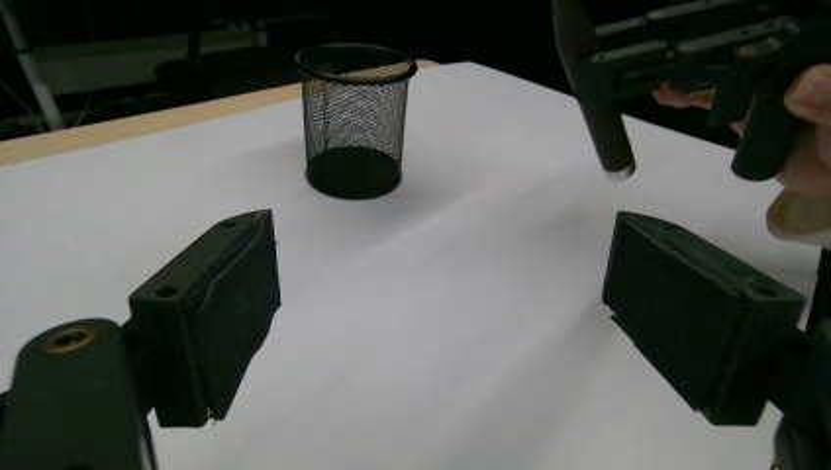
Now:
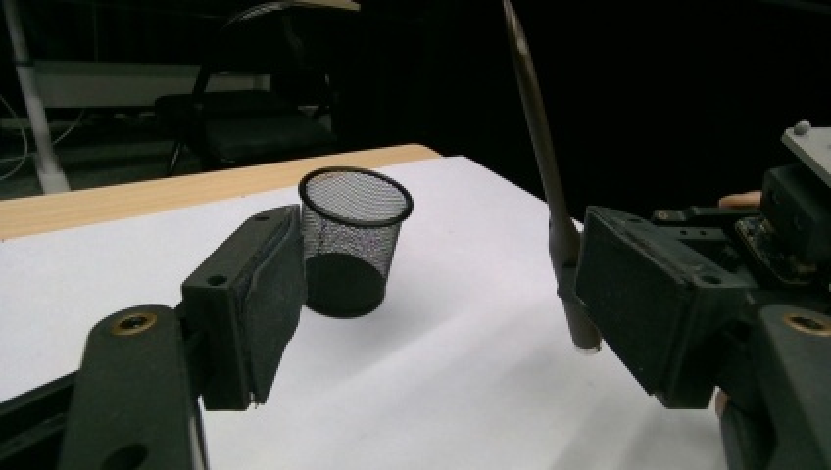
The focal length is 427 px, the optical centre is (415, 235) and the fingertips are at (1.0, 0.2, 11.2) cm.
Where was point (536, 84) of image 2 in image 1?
out of view
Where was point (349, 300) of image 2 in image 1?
[365, 181]
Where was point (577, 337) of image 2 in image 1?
[606, 161]
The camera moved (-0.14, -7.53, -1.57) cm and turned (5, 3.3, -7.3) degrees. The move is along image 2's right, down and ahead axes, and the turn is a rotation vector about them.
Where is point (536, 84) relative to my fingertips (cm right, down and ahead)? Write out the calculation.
In image 1: out of view, so can't triangulate
Estimated depth ≈ 16.0 cm
Right of the camera = (x - centre x) * depth / focal length = (536 - 415) * 16.0 / 427 = 4.5 cm
Down from the camera = (y - centre y) * depth / focal length = (84 - 235) * 16.0 / 427 = -5.7 cm
Offset = (right, down, depth) - fingertips = (4.5, -5.7, 16.0) - (1.0, 0.2, 11.2) = (3.5, -5.9, 4.8) cm
If I closed now, would that point be between the fingertips? no
